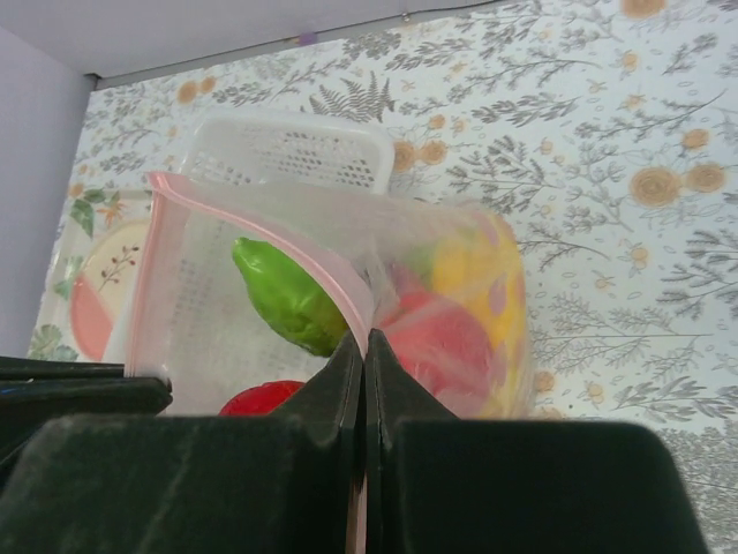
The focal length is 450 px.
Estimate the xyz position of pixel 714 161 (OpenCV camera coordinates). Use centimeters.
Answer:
(31.1, -10.9, 40.4)

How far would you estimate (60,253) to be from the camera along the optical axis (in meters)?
0.722

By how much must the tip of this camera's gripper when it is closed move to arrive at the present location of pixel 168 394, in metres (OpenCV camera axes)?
(-0.079, 0.026, 0.032)

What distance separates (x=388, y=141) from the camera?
41.8cm

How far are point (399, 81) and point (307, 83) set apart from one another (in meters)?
0.134

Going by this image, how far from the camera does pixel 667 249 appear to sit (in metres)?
0.403

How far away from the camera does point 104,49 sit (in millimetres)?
735

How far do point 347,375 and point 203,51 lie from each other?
76.3cm

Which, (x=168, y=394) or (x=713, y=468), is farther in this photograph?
(x=713, y=468)

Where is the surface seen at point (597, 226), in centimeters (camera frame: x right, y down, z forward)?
(21.8, -5.3, 43.0)

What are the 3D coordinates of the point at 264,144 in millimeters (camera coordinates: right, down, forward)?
(-120, -157, 517)

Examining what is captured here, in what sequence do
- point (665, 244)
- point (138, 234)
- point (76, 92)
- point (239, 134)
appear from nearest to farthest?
1. point (665, 244)
2. point (239, 134)
3. point (138, 234)
4. point (76, 92)

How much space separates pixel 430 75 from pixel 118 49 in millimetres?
538

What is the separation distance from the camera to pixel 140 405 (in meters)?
0.174

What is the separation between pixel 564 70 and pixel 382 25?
0.244 metres

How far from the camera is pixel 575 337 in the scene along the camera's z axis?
0.417 m

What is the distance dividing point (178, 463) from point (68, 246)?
32.92 inches

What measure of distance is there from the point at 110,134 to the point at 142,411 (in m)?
0.732

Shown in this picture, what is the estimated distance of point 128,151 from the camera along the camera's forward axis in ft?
2.369

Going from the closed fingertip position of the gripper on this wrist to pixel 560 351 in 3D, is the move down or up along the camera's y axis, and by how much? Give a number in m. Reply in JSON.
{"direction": "down", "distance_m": 0.045}

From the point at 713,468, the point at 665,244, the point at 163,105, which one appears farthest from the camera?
the point at 163,105

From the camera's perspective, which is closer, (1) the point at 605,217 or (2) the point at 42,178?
(1) the point at 605,217

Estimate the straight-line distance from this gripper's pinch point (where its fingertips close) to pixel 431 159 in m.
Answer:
0.402

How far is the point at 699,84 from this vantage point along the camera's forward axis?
1.383 ft

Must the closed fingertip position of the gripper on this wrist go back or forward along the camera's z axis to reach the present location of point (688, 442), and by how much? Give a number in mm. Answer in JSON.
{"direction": "forward", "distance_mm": 219}

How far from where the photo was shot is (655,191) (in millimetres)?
417

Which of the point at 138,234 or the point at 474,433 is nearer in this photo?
the point at 474,433
